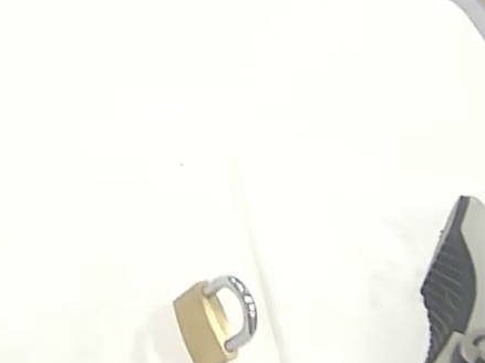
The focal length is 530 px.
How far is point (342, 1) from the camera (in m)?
0.607
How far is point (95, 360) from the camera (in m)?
0.278
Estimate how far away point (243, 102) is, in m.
0.436
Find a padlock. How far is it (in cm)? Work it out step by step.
Pixel: (212, 328)
Opposite edges: (198, 281), (236, 356)
Apparent size = sqrt((236 - 198)**2 + (356 - 281)**2) = 84 px
Real size ~ 4.4 cm
Depth = focal length * real size / apparent size = 530 * 4.4 / 84 = 27.8 cm
